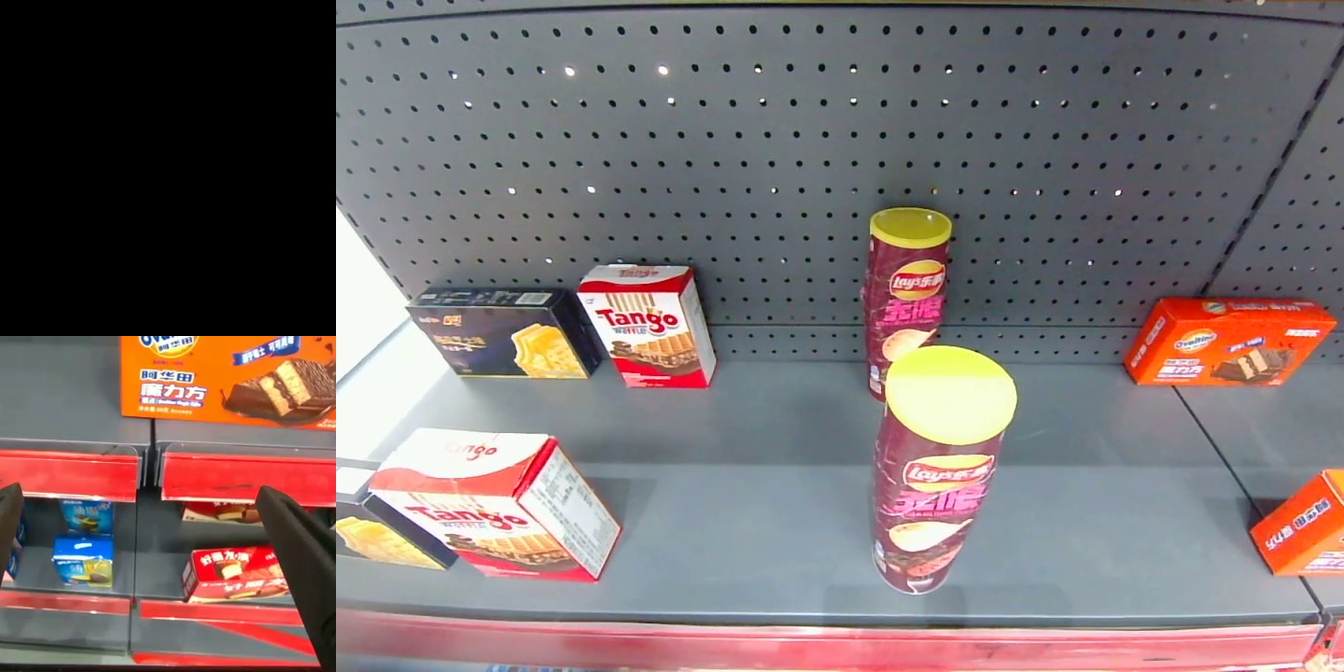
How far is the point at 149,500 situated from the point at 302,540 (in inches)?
24.20

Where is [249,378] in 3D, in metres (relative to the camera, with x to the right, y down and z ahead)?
(0.060, -0.095, 0.240)

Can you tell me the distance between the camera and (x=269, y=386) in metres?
0.246

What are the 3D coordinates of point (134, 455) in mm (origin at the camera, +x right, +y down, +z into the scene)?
(-28, -40, 252)

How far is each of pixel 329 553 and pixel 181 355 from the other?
180mm

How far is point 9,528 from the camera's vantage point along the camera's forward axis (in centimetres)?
10.3

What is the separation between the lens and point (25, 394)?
264 mm

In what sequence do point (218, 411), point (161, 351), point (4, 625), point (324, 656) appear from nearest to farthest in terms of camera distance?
point (324, 656) → point (161, 351) → point (218, 411) → point (4, 625)

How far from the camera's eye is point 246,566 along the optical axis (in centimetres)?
54.0

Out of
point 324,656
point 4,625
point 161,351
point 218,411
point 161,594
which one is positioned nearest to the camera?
point 324,656

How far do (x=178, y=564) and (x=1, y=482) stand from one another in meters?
0.449

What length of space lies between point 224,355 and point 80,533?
491 mm

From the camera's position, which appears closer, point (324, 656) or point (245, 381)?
point (324, 656)

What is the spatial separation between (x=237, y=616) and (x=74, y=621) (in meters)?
0.463

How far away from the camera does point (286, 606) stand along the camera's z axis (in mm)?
627

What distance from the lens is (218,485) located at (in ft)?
0.881

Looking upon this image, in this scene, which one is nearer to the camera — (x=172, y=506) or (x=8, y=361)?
(x=8, y=361)

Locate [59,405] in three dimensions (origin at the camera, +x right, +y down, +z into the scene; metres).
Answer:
(-0.098, -0.089, 0.262)

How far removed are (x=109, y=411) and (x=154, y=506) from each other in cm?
44.5

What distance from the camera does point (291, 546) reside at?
109mm

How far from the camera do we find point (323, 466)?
0.268m

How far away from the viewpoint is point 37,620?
81.4 centimetres
